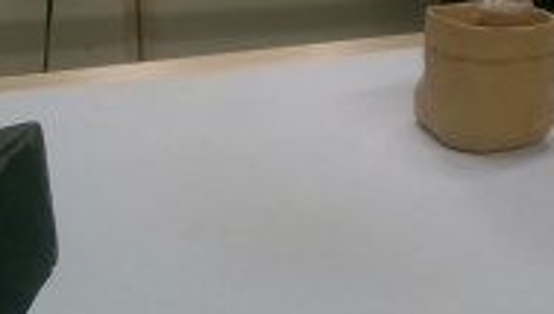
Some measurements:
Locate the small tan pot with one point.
<488, 74>
